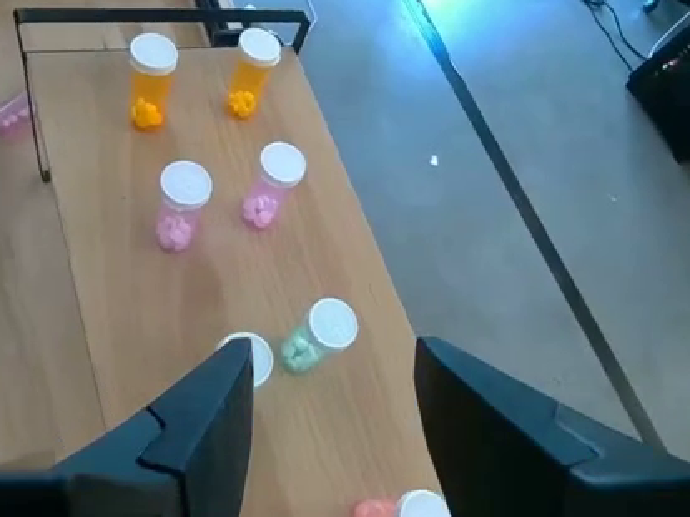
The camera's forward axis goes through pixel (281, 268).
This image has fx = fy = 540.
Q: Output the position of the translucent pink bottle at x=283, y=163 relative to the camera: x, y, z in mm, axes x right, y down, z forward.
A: (-4, -58, 302)
